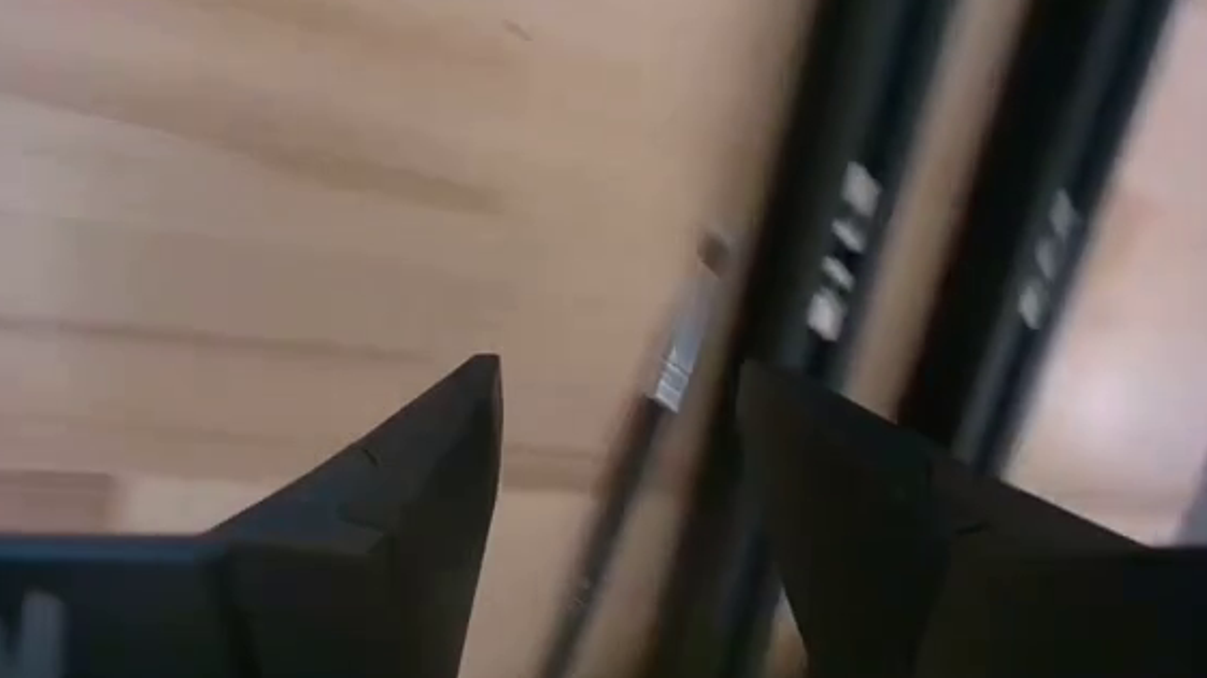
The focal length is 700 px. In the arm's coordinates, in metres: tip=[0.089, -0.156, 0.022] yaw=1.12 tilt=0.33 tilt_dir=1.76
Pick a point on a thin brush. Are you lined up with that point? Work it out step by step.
Thin brush: pixel (670, 366)
Where the gripper would land: (569, 366)
Error right in the image ≈ 0.023 m
Error up in the image ≈ -0.001 m
Image right, in the arm's axes = (cos(yaw), sin(yaw)) = (cos(1.12), sin(1.12)) = (0.436, 0.900)
Image up, in the arm's axes = (-sin(yaw), cos(yaw)) = (-0.900, 0.436)
Move = error right × image right + error up × image up = 0.023 × (0.436, 0.900) + (-0.001) × (-0.900, 0.436) = (0.011, 0.020) m
New position = tip + move = (0.089, -0.156) + (0.011, 0.020) = (0.100, -0.136) m
Distance to move = √(0.011² + 0.020²) = 0.023 m
Lined up (within 0.02 m)? 0.023 ≥ 0.02, so no
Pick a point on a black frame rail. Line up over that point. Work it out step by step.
Black frame rail: pixel (844, 153)
Where the gripper would land: (569, 366)
Error right in the image ≈ 0.052 m
Error up in the image ≈ 0.044 m
Image right, in the arm's axes = (cos(yaw), sin(yaw)) = (cos(1.12), sin(1.12)) = (0.436, 0.900)
Image up, in the arm's axes = (-sin(yaw), cos(yaw)) = (-0.900, 0.436)
Move = error right × image right + error up × image up = 0.052 × (0.436, 0.900) + 0.044 × (-0.900, 0.436) = (-0.017, 0.066) m
New position = tip + move = (0.089, -0.156) + (-0.017, 0.066) = (0.072, -0.090) m
Distance to move = √((-0.017)² + 0.066²) = 0.068 m
Lined up to begin with (within 0.02 m)? 0.068 ≥ 0.02, so no
